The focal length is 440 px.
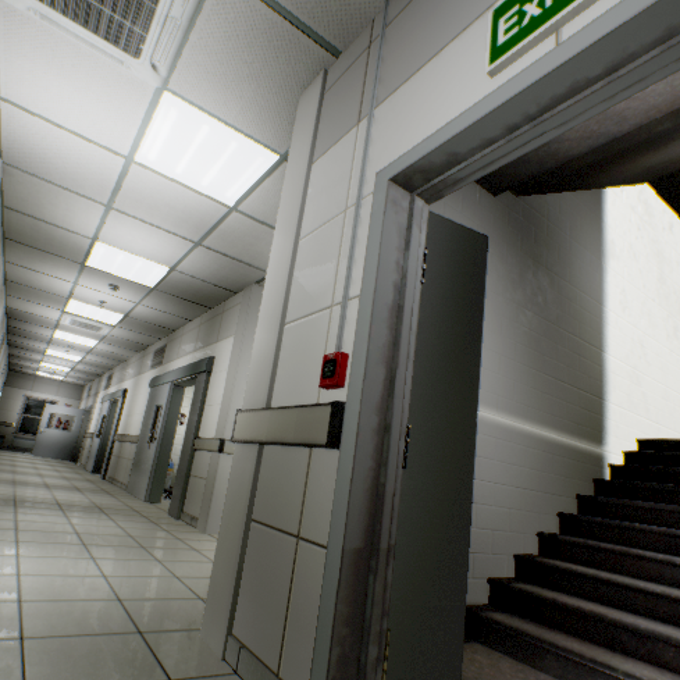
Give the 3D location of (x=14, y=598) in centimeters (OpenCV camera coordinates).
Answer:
(-171, 136, 213)

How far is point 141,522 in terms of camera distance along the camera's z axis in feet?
16.9

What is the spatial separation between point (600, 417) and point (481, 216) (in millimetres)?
2346

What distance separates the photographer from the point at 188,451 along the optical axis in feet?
20.3

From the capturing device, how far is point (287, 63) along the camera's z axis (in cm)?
286

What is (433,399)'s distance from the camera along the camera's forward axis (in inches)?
73.8

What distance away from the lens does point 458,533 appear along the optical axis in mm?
1791

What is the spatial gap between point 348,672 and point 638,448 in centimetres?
463

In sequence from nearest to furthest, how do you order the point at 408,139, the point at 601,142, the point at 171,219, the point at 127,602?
the point at 408,139 < the point at 127,602 < the point at 601,142 < the point at 171,219

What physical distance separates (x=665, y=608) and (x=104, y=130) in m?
5.06

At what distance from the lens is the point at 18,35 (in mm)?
2835

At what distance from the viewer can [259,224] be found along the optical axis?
4.67m

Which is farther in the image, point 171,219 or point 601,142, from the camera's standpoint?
point 171,219

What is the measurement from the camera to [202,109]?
3289 millimetres

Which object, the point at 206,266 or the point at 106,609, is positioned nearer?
the point at 106,609

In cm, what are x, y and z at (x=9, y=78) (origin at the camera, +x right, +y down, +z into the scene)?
(-240, -188, 317)

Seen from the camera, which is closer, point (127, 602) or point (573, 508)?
point (127, 602)

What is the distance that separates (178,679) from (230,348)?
4.82 metres

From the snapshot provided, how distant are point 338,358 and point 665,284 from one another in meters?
6.01

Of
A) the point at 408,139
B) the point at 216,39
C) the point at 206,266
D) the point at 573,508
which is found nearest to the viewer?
the point at 408,139

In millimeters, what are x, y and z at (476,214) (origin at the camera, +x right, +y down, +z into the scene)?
(1082, -993, 3758)

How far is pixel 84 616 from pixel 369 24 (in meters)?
3.48

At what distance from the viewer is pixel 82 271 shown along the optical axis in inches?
256
